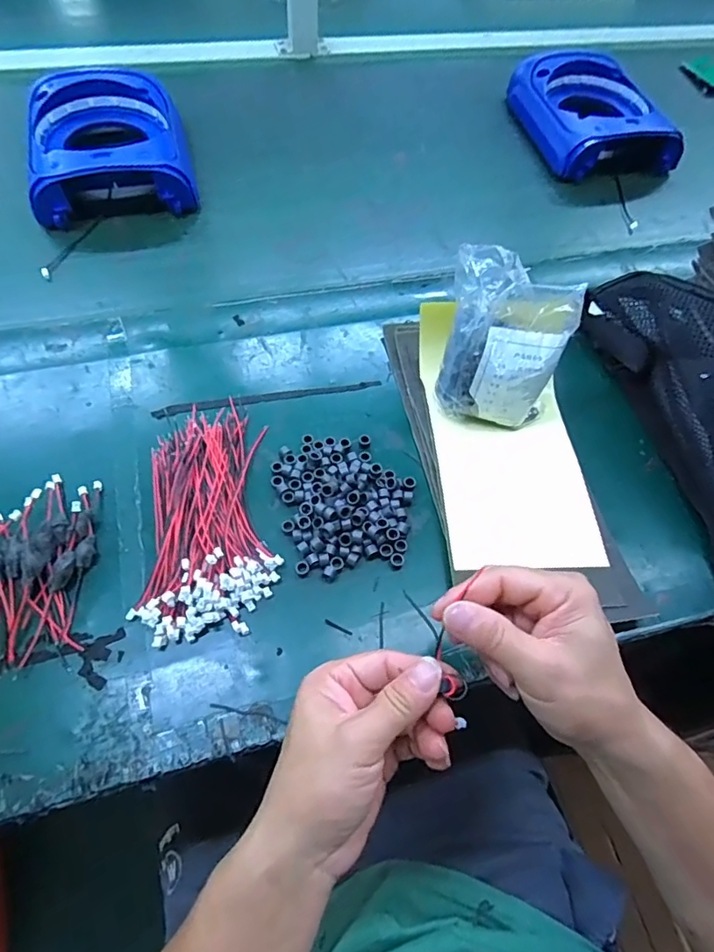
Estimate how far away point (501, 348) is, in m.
0.398
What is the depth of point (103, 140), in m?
0.569
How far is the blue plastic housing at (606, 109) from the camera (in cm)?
73.4
